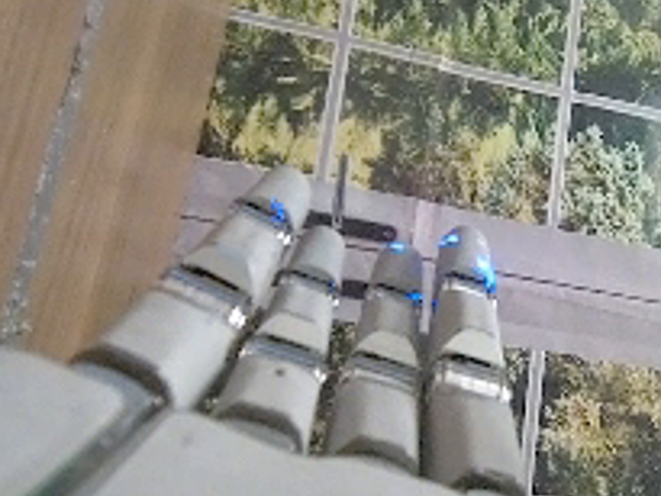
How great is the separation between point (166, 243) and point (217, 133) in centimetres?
10.0

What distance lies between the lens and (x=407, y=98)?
60.9 centimetres

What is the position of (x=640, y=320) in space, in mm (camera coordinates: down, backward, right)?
(58, -585, 270)

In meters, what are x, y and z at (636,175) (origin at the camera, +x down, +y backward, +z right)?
(-0.061, -0.604, 0.274)

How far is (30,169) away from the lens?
0.298 m

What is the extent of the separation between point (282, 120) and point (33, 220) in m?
0.312

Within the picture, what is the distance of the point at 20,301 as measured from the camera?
0.313 meters

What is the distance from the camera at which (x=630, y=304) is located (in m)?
0.587

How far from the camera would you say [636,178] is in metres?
0.604

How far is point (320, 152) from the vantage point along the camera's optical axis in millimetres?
598

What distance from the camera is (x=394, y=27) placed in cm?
62.0

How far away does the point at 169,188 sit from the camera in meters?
0.522

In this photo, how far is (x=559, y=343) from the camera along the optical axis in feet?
1.904

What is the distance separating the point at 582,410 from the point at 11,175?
0.453m

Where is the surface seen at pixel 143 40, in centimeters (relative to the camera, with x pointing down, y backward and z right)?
(-9.6, -40.5, -8.8)

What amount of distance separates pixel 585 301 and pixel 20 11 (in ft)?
1.514
